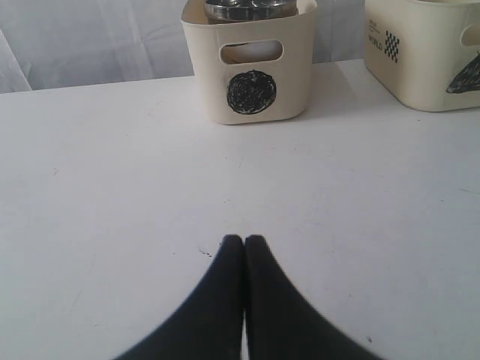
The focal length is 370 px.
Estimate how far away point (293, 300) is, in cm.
7.9
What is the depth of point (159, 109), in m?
0.60
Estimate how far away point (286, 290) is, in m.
0.08
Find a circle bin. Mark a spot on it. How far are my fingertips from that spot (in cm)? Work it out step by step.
Where the fingertips would meet: at (243, 261), depth ≈ 12.0 cm
Circle bin: at (252, 65), depth ≈ 46.6 cm
Forward = object depth - fingertip depth = 46.6 - 12.0 = 34.6 cm
Right of the fingertips ≈ 1.5 cm
Down from the fingertips ≈ -15.5 cm
Distance = √(forward² + right² + down²) = √(34.6² + 1.5² + (-15.5)²) = 37.9 cm
